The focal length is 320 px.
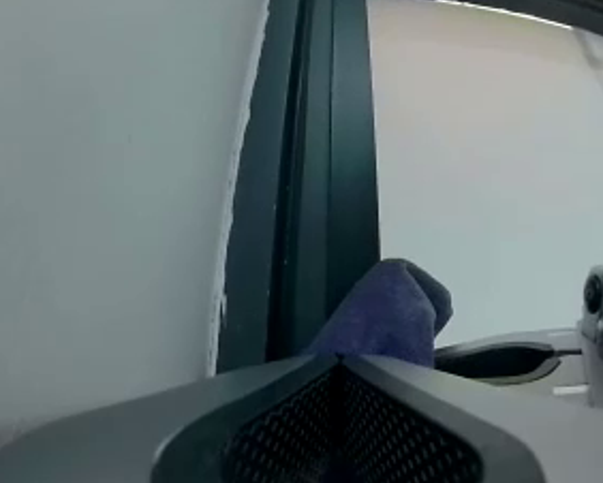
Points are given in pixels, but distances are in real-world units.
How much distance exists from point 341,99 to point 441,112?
0.16 metres

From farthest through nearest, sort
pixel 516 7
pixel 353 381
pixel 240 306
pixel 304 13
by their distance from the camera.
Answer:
1. pixel 516 7
2. pixel 304 13
3. pixel 240 306
4. pixel 353 381

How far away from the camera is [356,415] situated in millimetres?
101

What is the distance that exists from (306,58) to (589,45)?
0.50 meters

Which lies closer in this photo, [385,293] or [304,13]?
[385,293]

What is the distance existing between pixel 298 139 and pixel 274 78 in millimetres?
56

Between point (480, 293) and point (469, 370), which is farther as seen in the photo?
point (480, 293)

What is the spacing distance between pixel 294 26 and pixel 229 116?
11.4 centimetres

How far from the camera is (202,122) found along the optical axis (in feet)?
0.55

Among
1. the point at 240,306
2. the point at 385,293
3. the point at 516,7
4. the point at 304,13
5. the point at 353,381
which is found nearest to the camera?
the point at 353,381

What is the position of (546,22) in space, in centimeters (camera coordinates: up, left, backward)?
(34.5, -38.6, -35.7)

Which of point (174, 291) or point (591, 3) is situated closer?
point (174, 291)

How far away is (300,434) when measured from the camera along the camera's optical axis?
9.4 centimetres

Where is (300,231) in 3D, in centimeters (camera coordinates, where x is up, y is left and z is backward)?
(0.6, 0.1, -20.5)

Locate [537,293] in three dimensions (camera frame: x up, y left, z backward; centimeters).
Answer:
(-5.6, -22.7, -26.6)

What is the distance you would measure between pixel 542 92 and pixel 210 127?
40.8cm

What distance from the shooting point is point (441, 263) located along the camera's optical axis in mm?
279

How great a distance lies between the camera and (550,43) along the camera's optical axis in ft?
1.13

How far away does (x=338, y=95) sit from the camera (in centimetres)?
23.1

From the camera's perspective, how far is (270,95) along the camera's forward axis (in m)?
0.22

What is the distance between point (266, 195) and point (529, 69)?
0.40 m

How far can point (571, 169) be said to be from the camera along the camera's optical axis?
29.5 centimetres

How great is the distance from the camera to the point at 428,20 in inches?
13.94
